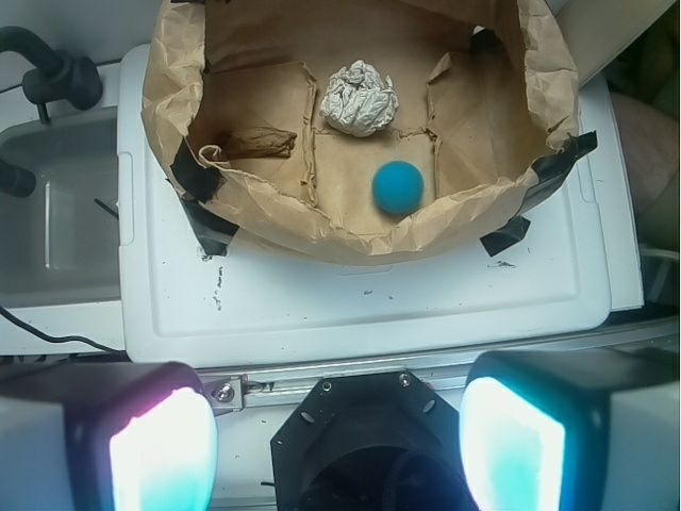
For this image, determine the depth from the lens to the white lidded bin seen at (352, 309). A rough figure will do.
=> Its depth is about 30 cm.
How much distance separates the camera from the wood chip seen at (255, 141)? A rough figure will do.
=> Somewhere near 30 cm.
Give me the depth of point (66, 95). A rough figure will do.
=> Depth: 30 cm.
